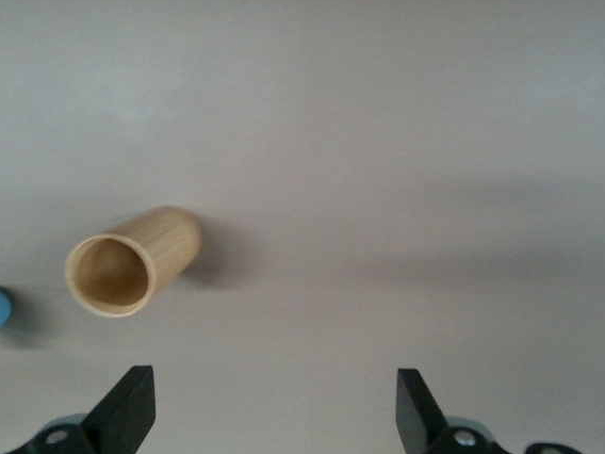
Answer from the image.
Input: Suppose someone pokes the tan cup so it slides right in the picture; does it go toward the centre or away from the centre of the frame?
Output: toward the centre
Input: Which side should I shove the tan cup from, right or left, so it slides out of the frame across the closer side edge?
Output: right
